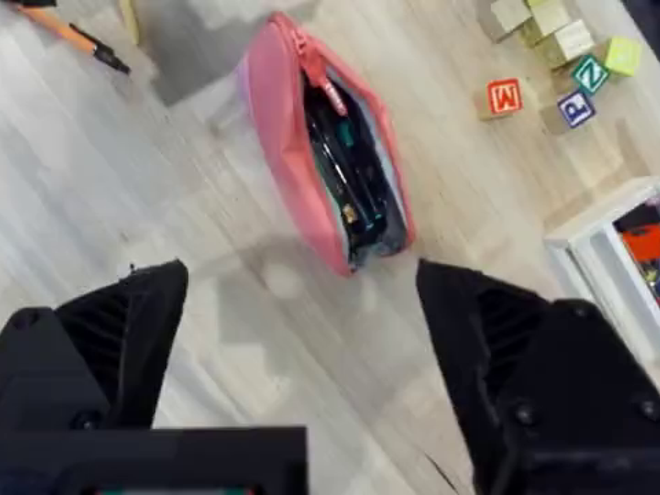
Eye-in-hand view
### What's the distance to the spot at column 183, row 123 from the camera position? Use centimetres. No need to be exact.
Estimated at 46 cm.

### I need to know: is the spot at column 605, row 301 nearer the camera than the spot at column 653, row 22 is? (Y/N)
Y

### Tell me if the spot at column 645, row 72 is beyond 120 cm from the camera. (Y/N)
N

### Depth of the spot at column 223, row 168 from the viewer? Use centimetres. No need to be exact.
47 cm.

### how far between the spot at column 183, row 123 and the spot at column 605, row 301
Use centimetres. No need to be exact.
Looks like 44 cm.

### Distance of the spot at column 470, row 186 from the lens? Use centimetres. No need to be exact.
About 50 cm from the camera.

